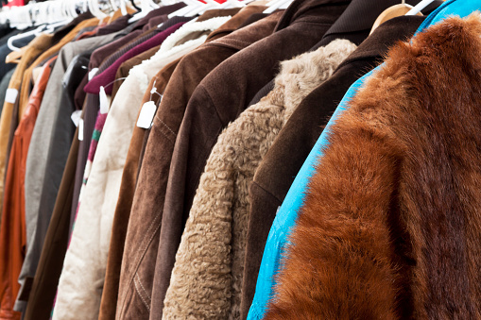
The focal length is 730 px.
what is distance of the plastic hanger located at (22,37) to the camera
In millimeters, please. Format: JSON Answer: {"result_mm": 3528}
